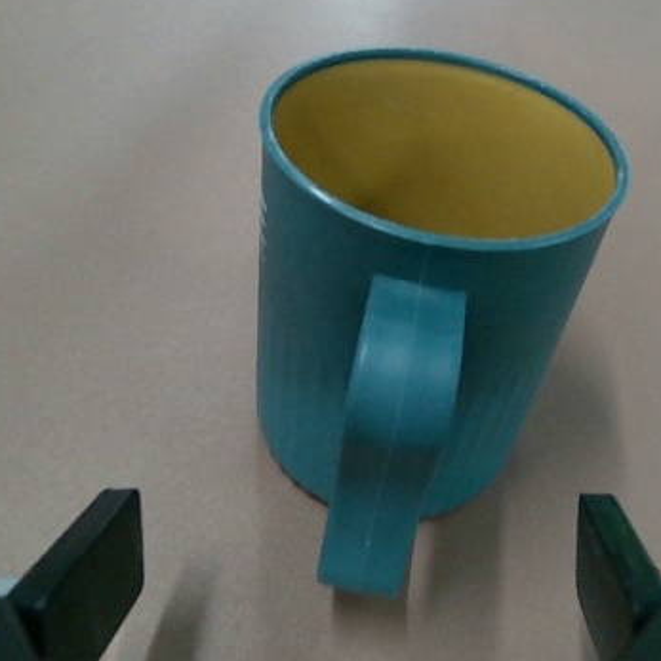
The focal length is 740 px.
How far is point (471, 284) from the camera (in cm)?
13.4
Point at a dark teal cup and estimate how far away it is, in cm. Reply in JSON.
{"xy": [444, 191], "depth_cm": 21.0}
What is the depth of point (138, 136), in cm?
30.4
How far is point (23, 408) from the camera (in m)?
0.193
